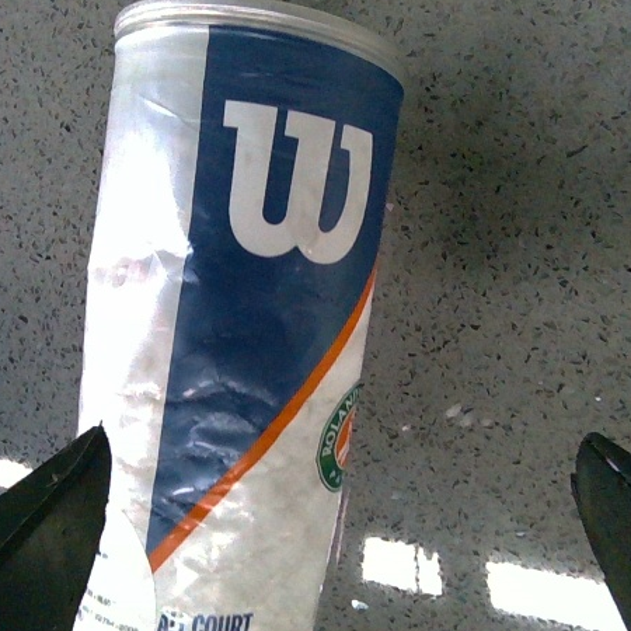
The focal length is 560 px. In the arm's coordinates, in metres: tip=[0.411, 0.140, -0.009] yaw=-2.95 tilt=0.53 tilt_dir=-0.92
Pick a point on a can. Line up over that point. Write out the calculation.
Can: at (253, 110)
Spot straight below the gripper: (355, 406)
Error right in the image ≈ -0.019 m
Error up in the image ≈ 0.064 m
Image right, in the arm's axes = (cos(yaw), sin(yaw)) = (cos(-2.95), sin(-2.95)) = (-0.982, -0.190)
Image up, in the arm's axes = (-sin(yaw), cos(yaw)) = (0.190, -0.982)
Move = error right × image right + error up × image up = -0.019 × (-0.982, -0.190) + 0.064 × (0.190, -0.982) = (0.031, -0.059) m
Target = tip + move = (0.411, 0.140) + (0.031, -0.059) = (0.442, 0.081) m
Distance to move = √(0.031² + (-0.059)²) = 0.067 m
Lined up before the move (within 0.02 m)? 0.067 ≥ 0.02, so no
